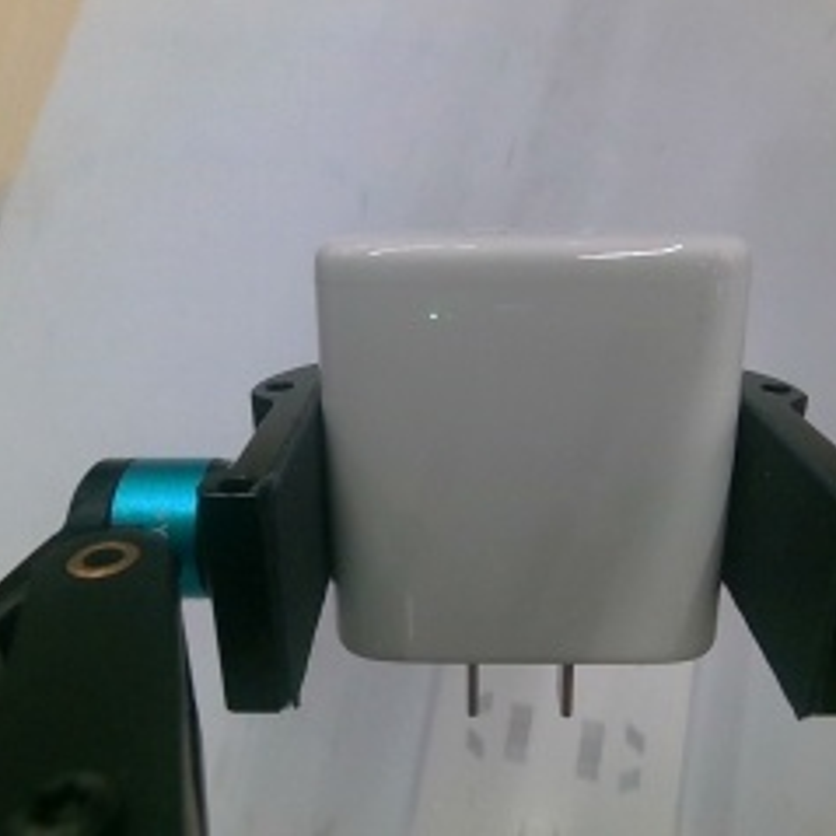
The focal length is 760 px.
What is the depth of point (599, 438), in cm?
9.0
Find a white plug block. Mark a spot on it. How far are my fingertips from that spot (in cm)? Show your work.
Where the fingertips would meet: pixel (519, 429), depth ≈ 11.2 cm
White plug block: pixel (529, 355), depth ≈ 8.8 cm
Ahead = object depth - fingertip depth = 8.8 - 11.2 = -2.4 cm
Right of the fingertips ≈ -0.1 cm
Down from the fingertips ≈ -0.9 cm
Distance = √(ahead² + right² + down²) = √((-2.4)² + (-0.1)² + (-0.9)²) = 2.6 cm
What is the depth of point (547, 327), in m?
0.088
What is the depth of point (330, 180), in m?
0.372
